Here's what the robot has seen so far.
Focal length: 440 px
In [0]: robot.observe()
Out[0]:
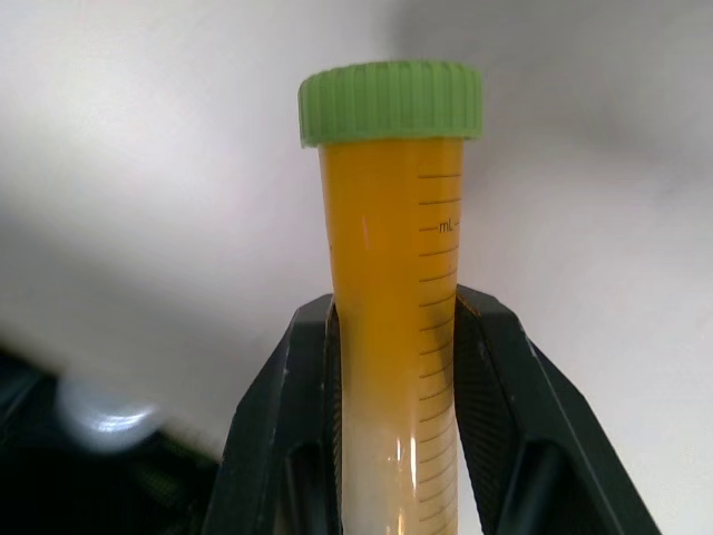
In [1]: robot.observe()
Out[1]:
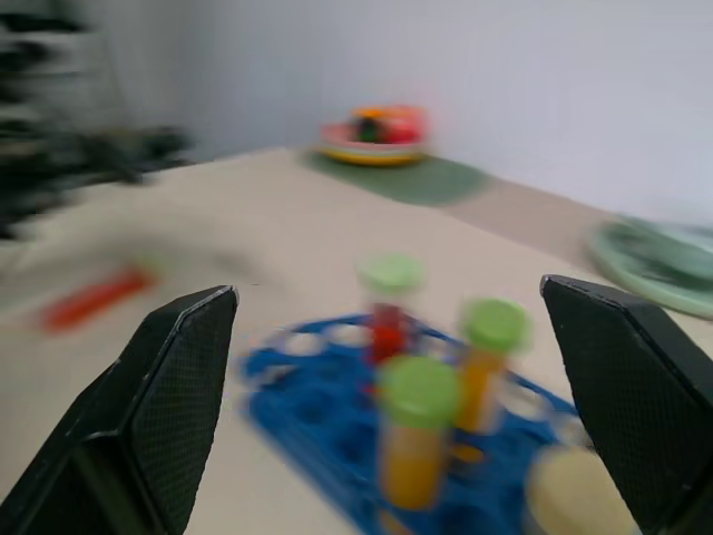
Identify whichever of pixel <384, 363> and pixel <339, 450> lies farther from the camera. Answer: Pixel <384, 363>
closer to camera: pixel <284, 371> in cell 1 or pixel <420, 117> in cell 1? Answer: Pixel <284, 371> in cell 1
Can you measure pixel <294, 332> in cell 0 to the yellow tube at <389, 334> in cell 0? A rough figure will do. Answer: 18mm
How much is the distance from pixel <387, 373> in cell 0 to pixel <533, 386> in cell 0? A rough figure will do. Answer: 28mm
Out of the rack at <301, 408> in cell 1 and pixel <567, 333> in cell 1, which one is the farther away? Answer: The rack at <301, 408> in cell 1
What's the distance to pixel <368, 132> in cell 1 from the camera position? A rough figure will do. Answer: 820mm
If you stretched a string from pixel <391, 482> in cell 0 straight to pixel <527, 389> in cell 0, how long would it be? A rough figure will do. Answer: 43mm
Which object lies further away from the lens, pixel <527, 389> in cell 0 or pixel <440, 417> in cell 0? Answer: Pixel <440, 417> in cell 0
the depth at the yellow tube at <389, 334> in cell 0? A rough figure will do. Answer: 81mm
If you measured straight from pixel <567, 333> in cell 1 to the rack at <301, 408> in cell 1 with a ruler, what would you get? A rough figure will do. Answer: 212mm
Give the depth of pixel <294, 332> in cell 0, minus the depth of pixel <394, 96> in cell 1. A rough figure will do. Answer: -783mm
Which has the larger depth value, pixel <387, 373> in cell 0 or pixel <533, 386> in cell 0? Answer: Pixel <387, 373> in cell 0
